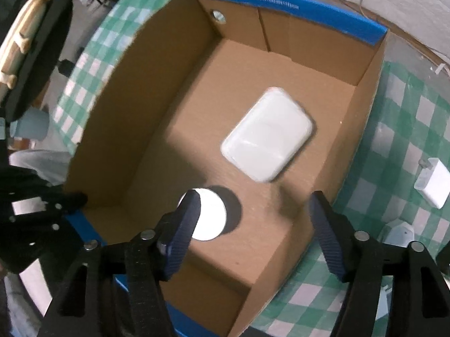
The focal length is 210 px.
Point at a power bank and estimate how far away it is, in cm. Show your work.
Location: (267, 138)
Opposite edges: (240, 170), (297, 102)
Size in the image = √((297 − 240)² + (170 − 102)²) = 89 px
Actual size ≈ 9.3 cm
Distance from the camera = focal length × actual size ÷ size in the image = 210 × 9.3 ÷ 89 = 21.9 cm
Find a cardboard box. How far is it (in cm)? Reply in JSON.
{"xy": [135, 114], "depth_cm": 22.2}
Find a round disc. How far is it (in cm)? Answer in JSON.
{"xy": [209, 214], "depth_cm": 20.5}
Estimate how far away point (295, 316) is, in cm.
18.9
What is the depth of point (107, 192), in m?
0.218
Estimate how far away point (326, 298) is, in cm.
19.3
